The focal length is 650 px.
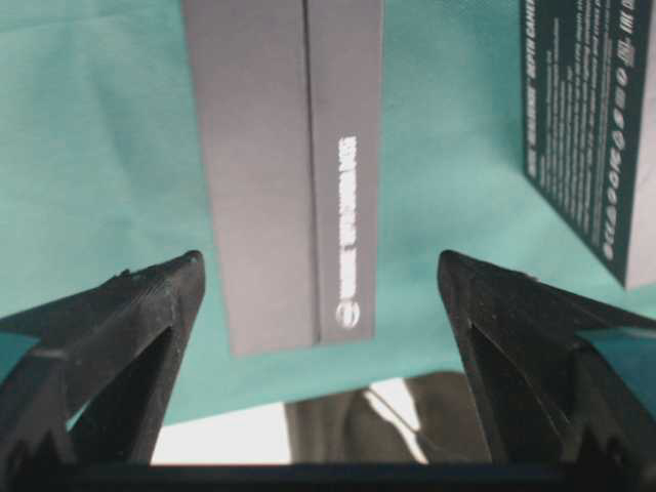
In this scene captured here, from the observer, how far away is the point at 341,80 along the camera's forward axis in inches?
6.96

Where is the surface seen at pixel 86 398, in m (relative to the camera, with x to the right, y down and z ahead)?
(-0.036, 0.025, 0.102)

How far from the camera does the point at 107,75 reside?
10.08 inches

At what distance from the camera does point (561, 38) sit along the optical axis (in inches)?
9.53

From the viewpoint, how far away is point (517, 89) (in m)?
0.29

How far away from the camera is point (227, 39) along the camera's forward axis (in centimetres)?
16.6

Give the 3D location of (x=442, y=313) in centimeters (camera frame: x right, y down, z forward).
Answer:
(6.8, 3.9, 35.6)

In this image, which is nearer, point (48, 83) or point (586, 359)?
point (586, 359)

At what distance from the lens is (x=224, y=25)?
0.16 m

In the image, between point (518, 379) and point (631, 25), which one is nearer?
point (518, 379)

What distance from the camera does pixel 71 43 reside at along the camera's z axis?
0.25 m

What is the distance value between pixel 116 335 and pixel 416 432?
0.80 meters

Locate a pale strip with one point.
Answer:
[216, 446]

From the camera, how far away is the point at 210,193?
7.45 inches

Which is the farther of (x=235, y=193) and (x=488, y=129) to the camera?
(x=488, y=129)

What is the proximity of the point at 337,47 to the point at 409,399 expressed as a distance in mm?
778

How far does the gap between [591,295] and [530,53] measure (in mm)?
165

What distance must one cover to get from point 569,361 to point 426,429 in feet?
2.64
